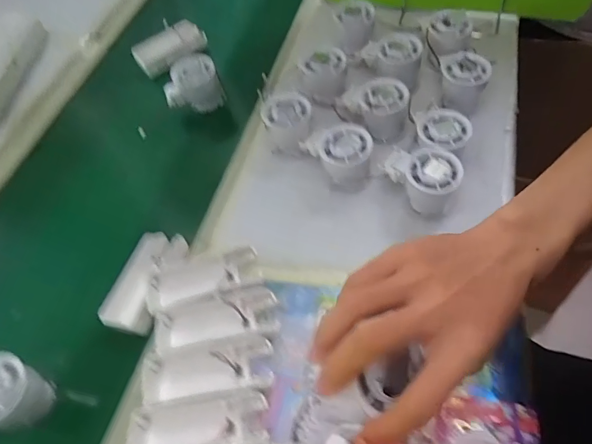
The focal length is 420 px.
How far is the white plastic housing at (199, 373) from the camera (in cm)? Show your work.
Edge pixels: (142, 384), (271, 361)
Actual span ≈ 11.8 cm
Span in pixels = √((271 − 142)² + (384 − 361)²) = 131 px
Depth = focal length × actual span / span in pixels = 420 × 11.8 / 131 = 37.8 cm
